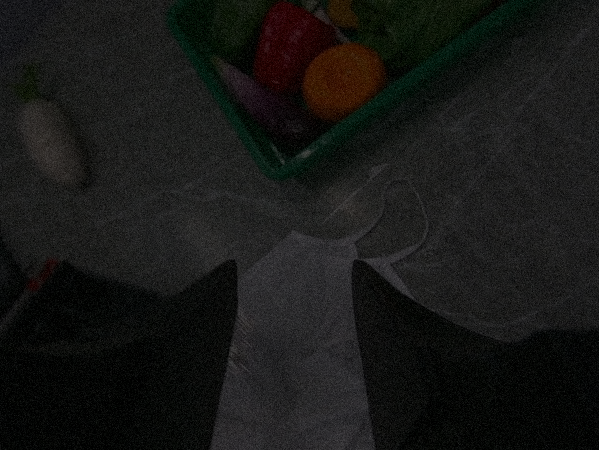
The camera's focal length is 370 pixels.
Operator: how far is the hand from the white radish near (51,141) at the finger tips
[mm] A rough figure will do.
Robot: 438 mm
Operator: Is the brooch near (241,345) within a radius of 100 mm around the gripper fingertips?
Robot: no
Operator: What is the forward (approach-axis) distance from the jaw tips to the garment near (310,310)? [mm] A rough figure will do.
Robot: 94 mm
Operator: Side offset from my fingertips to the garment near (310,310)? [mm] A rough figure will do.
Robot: right 8 mm
